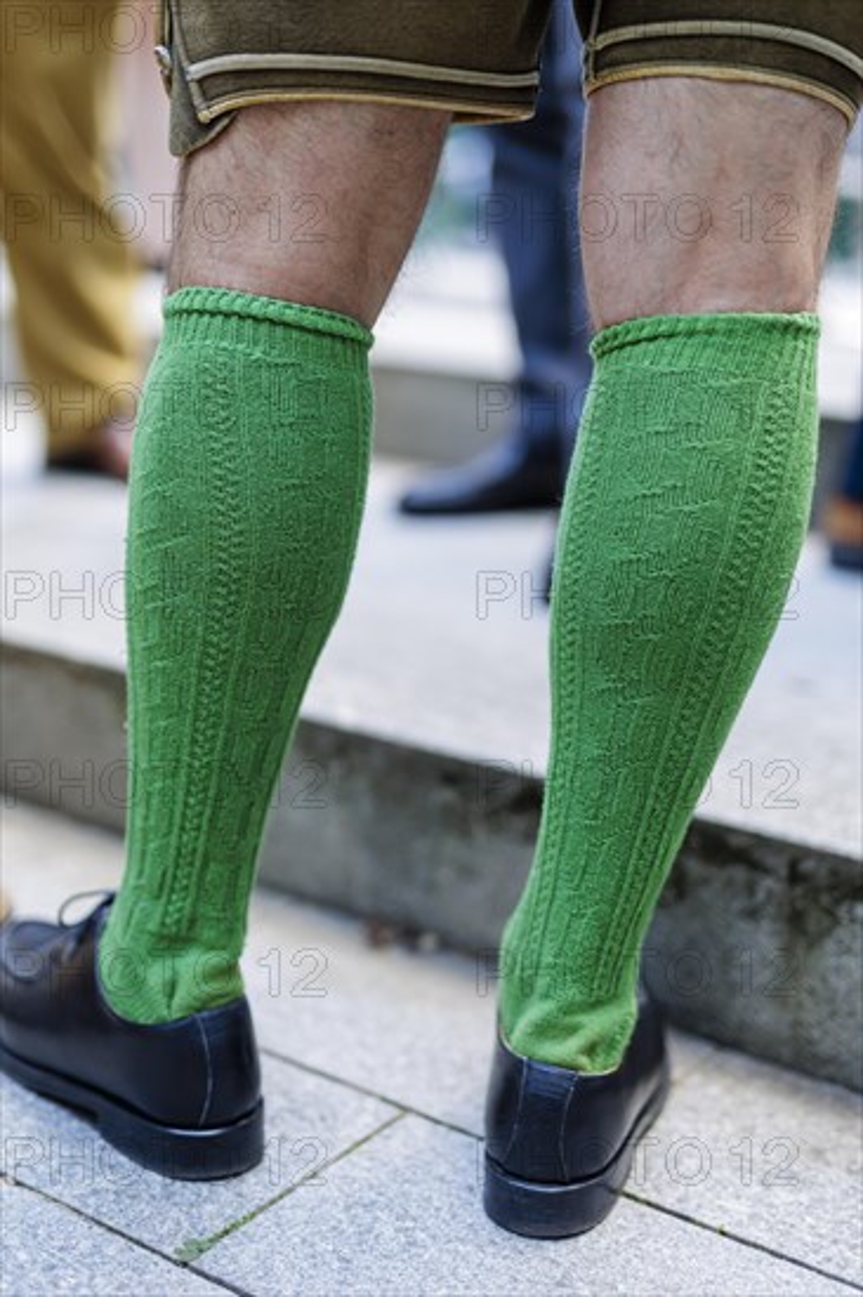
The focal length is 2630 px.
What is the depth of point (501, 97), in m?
1.243
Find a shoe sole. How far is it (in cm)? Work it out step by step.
Pixel: (567, 1199)
Opposite edges: (501, 1227), (668, 1090)
Span in pixels = √((668 - 501)² + (1227 - 1090)²) = 216 px
Real span ≈ 11.1 cm
Depth = focal length × real span / span in pixels = 2630 × 11.1 / 216 = 135.2 cm
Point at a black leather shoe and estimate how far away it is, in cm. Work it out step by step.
Pixel: (569, 1135)
Opposite edges: (496, 1222), (661, 1022)
Span in pixels = √((661 - 496)² + (1222 - 1022)²) = 259 px
Real span ≈ 13.3 cm
Depth = focal length × real span / span in pixels = 2630 × 13.3 / 259 = 135.1 cm
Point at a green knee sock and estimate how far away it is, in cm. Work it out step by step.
Pixel: (656, 647)
Opposite edges: (557, 1057), (734, 314)
Span in pixels = √((734 - 557)² + (1057 - 314)²) = 764 px
Real span ≈ 36.8 cm
Depth = focal length × real span / span in pixels = 2630 × 36.8 / 764 = 126.7 cm
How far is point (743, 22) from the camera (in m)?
1.184
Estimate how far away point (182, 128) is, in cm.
125.4
